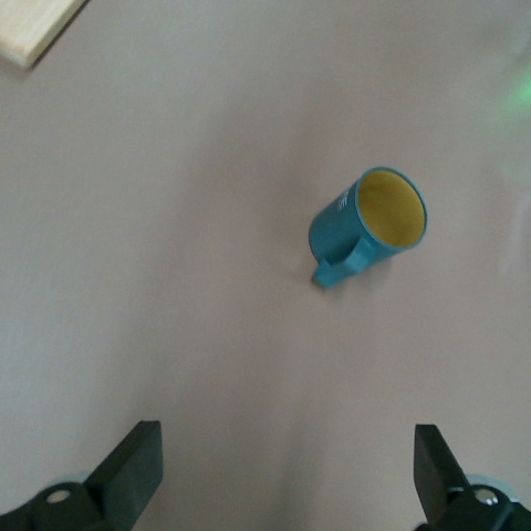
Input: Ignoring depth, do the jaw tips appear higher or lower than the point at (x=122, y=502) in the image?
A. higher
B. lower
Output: A
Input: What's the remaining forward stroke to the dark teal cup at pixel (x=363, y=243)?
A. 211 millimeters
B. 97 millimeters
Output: A
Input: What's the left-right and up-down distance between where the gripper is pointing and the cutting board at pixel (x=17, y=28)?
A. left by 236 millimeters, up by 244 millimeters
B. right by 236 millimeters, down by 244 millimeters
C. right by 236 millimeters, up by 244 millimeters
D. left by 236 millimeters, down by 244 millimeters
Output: A
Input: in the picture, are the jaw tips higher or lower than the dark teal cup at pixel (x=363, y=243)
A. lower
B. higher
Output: A
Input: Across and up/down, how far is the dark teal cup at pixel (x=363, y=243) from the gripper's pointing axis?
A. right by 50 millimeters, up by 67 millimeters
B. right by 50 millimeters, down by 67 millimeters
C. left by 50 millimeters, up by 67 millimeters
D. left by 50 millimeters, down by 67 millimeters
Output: A
